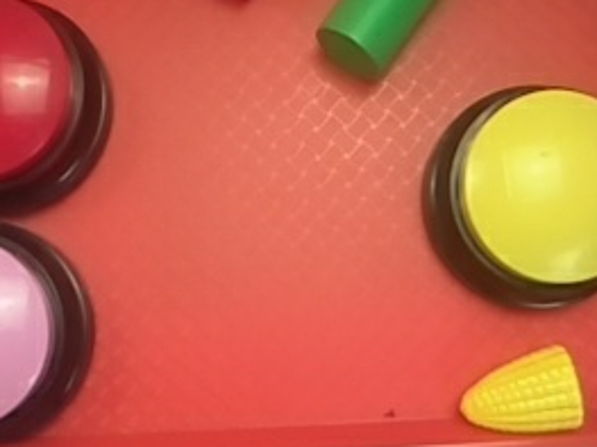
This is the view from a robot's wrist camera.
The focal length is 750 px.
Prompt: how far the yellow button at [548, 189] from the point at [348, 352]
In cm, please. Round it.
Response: 10 centimeters

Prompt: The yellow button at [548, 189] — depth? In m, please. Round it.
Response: 0.27 meters

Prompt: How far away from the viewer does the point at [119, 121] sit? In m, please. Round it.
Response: 0.31 meters

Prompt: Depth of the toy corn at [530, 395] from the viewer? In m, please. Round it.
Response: 0.28 meters

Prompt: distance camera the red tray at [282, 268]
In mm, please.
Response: 301 millimeters

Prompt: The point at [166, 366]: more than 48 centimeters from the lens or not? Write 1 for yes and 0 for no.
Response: 0

